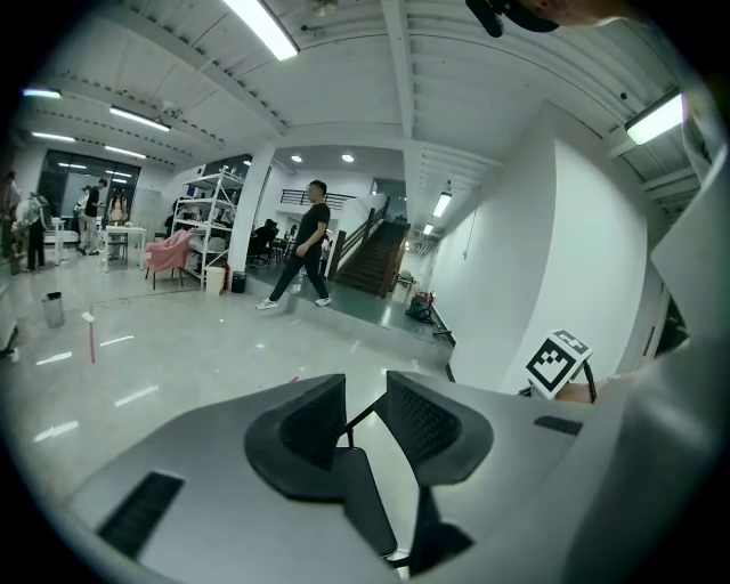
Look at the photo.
How much distance separates the camera from the point at <365, 389>, in meters? Just the number. Answer: 1.34
How far apart, point to point, are the point at <242, 395> and the point at <479, 224>, in meters? Just the number. Answer: 3.36
Need depth of the point at <455, 380> from the camera. Answer in meters. Just the number. Answer: 1.61
Which has the larger depth value, the point at <390, 334> or the point at <242, 395>? Answer: point at <390, 334>
Depth reading at the point at <253, 235>, in meters? Just the number. Answer: 3.70
